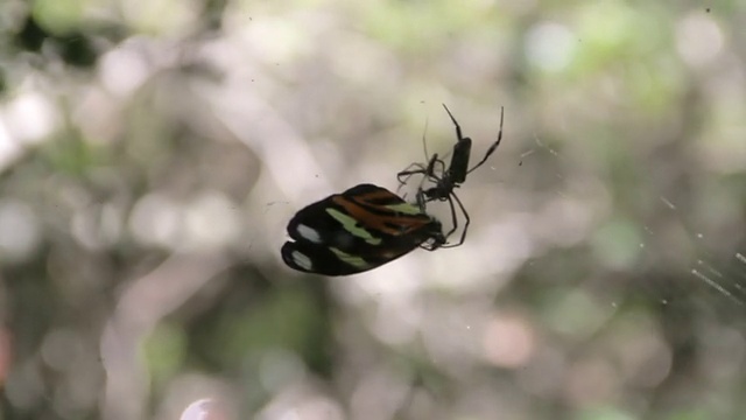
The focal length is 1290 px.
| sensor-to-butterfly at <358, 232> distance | 10.4 inches. |
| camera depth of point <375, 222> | 10.5 inches. |
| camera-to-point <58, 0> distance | 14.5 inches. |
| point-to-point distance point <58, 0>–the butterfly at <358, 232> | 5.9 inches. |
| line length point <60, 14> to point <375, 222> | 5.8 inches. |
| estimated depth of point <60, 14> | 14.5 inches. |
